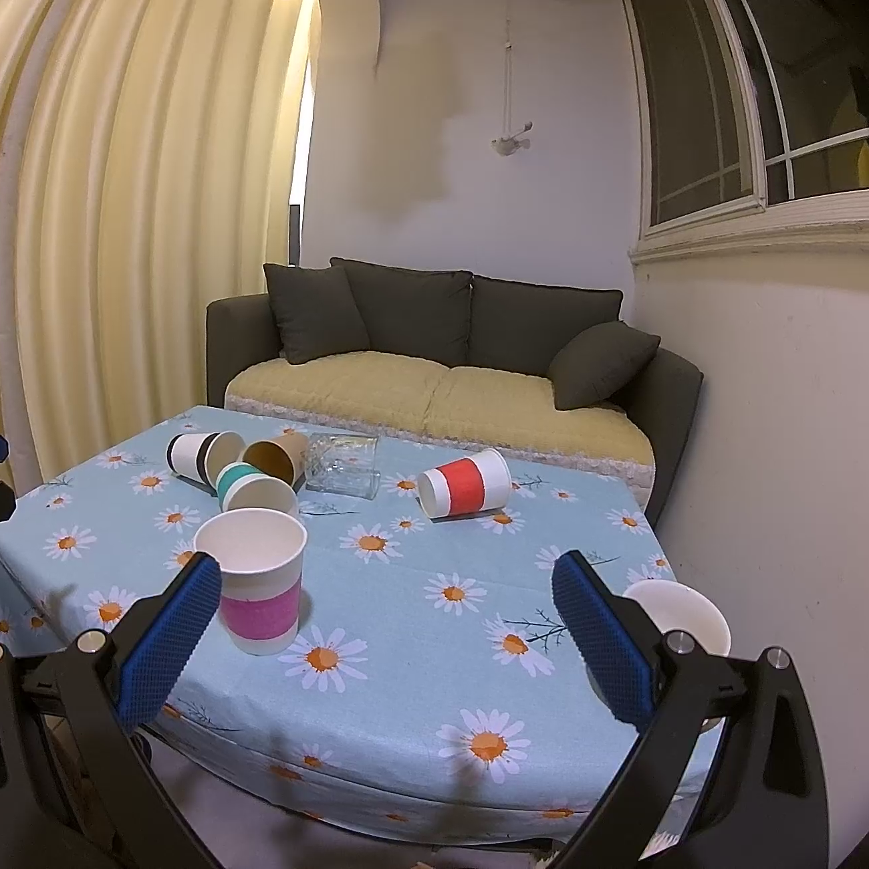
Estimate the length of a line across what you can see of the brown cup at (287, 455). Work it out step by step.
Physical span ~ 6.1 cm
Edges: (258, 441), (304, 463)
Span in the image = sqrt((304 - 258)**2 + (463 - 441)**2) = 51 px
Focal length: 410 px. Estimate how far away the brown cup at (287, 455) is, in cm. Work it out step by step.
Depth = focal length * physical span / span in the image = 410 * 6.1 / 51 = 49.0 cm
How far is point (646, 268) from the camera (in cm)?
115.6
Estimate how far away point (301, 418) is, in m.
1.048
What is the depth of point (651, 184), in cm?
103.1
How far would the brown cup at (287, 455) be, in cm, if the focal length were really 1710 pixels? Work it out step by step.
Depth = focal length * physical span / span in the image = 1710 * 6.1 / 51 = 204.5 cm
